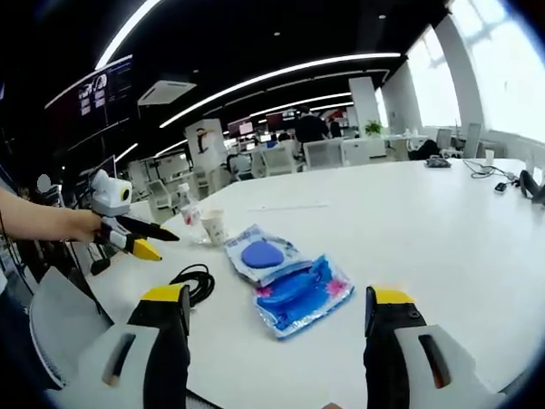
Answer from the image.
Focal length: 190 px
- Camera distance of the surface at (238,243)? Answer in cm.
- Around 46.0 cm.
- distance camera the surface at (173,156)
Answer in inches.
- Around 200.6 in.
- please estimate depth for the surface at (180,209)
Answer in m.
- Around 0.497 m.
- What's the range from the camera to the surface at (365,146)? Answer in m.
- Around 2.837 m.
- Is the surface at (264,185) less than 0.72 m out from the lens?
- No.
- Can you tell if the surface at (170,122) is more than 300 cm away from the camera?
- Yes.
